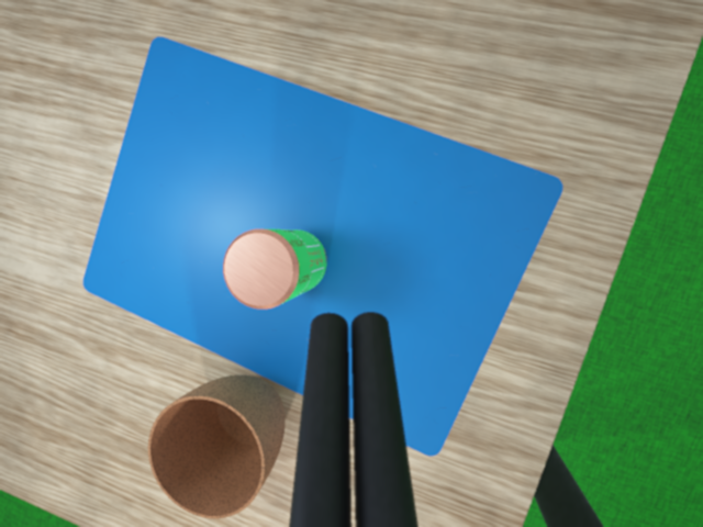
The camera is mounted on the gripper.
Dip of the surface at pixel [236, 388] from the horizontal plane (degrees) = 86
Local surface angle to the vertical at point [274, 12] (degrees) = 90
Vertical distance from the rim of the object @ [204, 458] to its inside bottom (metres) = 0.099
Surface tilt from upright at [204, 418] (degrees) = 19
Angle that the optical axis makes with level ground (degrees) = 78
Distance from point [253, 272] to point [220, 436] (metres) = 0.258
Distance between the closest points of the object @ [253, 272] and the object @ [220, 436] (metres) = 0.100
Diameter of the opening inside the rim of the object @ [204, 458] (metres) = 0.121
